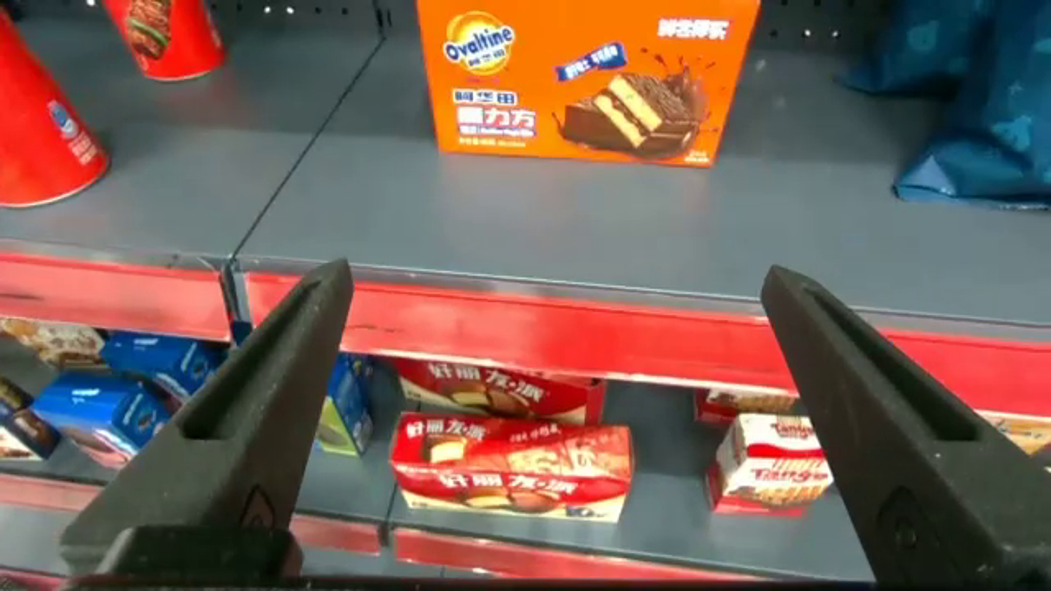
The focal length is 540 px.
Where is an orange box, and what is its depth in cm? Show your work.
Position in the image: (585, 79)
Edges: (429, 83), (736, 83)
Size in pixels = 736 − 429 = 307 px
Real size ≈ 18.5 cm
Distance from the camera = focal length × real size / size in pixels = 540 × 18.5 / 307 = 32.5 cm
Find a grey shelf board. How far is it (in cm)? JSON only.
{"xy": [629, 229], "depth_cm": 31.3}
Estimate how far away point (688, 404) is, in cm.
64.8
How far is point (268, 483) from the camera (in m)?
0.08
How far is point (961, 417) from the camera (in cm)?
8.0
